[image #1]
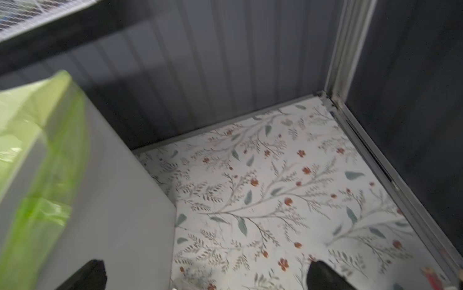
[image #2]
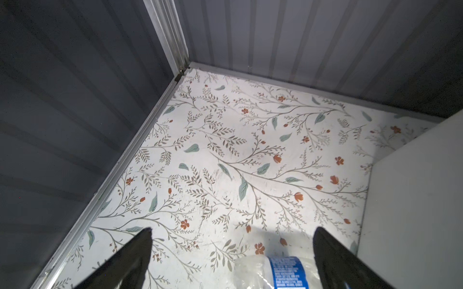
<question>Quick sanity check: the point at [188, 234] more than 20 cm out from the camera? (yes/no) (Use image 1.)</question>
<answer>yes</answer>
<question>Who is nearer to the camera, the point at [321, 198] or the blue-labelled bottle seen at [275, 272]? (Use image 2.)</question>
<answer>the blue-labelled bottle seen at [275, 272]</answer>
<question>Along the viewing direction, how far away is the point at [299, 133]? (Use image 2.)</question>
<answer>34 cm</answer>
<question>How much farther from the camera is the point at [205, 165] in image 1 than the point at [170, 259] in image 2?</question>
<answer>24 cm</answer>
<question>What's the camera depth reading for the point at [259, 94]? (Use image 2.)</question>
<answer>39 cm</answer>
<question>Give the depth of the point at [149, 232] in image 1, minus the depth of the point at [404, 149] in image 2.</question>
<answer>7 cm</answer>
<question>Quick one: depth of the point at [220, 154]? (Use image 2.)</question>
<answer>33 cm</answer>
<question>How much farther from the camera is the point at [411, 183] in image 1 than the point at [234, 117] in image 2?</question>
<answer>7 cm</answer>
